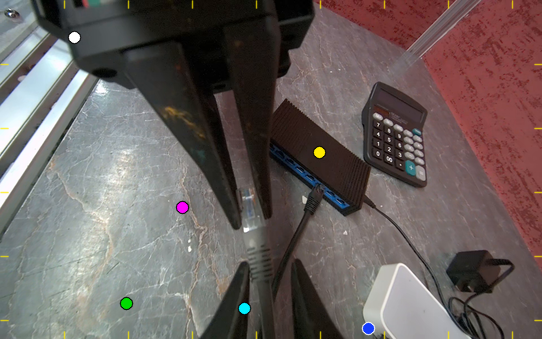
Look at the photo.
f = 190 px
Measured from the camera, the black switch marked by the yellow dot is 23 centimeters away.
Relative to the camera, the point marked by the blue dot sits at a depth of 18 centimeters.
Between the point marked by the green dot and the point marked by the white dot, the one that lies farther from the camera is the point marked by the green dot.
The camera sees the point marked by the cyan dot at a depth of 8 centimeters.
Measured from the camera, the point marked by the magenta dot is 17 centimeters away.
